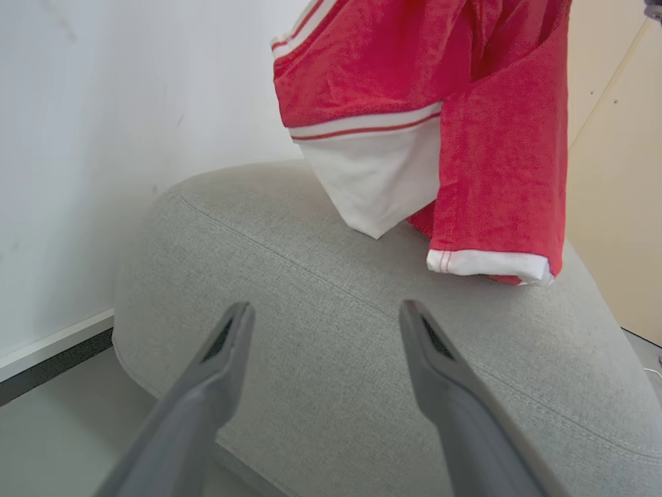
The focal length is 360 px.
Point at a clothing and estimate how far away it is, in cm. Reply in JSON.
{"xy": [421, 84], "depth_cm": 26.4}
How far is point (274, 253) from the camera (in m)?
0.32
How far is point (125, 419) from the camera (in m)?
0.49
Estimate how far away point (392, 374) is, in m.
0.28
